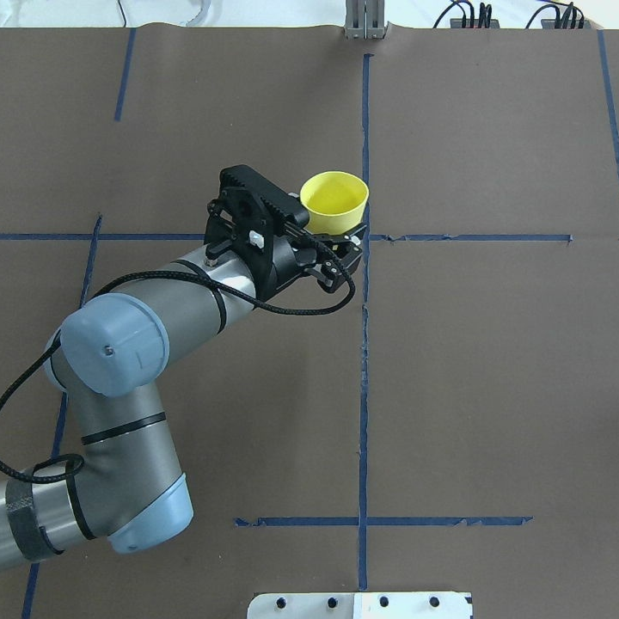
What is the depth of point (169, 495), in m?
0.543
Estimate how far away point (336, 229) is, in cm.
65.1
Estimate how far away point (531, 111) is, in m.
0.981
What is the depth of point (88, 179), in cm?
92.9
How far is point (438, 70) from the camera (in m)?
1.011
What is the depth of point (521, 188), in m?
0.930
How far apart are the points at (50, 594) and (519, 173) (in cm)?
85.7
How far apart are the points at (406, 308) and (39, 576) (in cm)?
57.1
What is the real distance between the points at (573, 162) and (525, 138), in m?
0.086
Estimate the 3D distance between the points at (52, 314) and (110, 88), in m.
0.394
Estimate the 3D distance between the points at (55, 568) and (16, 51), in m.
0.838
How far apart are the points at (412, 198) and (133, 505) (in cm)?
59.0
